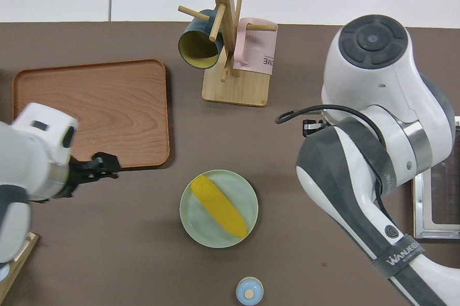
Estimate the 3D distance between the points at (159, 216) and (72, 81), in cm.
40.0
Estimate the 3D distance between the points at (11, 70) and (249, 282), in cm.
78.5
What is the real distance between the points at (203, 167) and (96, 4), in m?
0.497
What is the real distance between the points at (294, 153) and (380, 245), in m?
0.524
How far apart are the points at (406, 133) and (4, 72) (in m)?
0.968
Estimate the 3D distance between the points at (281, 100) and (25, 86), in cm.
63.5
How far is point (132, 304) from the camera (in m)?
0.820
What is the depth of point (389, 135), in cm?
37.6
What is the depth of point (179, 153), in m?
0.855
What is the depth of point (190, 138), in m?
0.862
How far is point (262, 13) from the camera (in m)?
0.890
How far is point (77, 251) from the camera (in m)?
0.833
